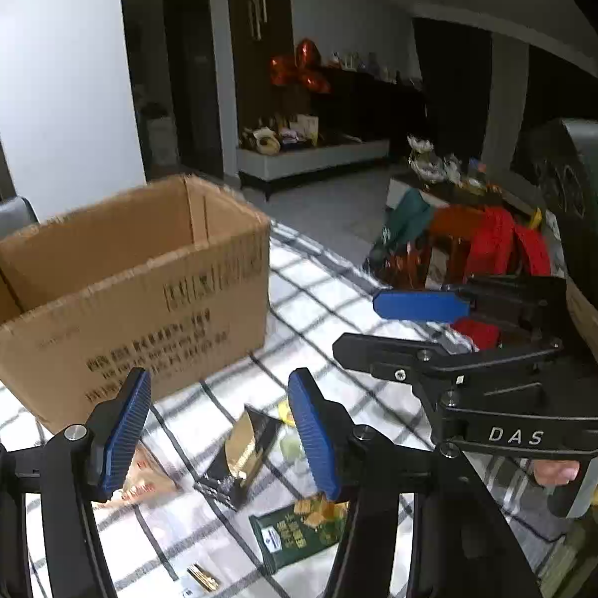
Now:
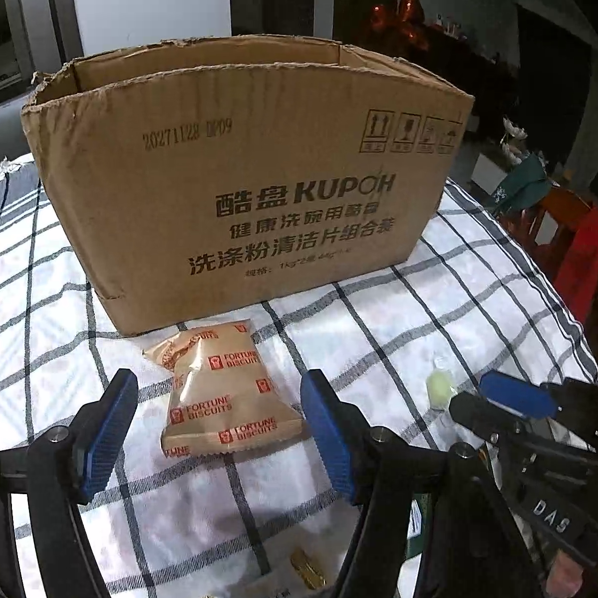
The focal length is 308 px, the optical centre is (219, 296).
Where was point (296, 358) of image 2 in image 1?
[174, 441]
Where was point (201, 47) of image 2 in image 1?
[75, 220]
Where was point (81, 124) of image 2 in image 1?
[2, 344]
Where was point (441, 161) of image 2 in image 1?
[249, 283]
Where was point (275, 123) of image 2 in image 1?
[103, 319]
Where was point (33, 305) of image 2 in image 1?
[0, 424]
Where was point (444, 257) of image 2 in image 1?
[302, 332]
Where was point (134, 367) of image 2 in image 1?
hidden
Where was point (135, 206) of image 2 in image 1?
[43, 376]
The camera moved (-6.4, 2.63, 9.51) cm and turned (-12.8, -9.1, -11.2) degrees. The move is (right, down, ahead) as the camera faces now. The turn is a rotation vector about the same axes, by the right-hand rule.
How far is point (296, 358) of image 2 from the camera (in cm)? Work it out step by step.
In image 1: (174, 441)
Lens distortion: too large to triangulate
Depth ≈ 18.1 cm
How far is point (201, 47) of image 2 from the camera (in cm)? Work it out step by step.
In image 1: (75, 220)
Lens distortion: too large to triangulate
Depth ≈ 17.5 cm
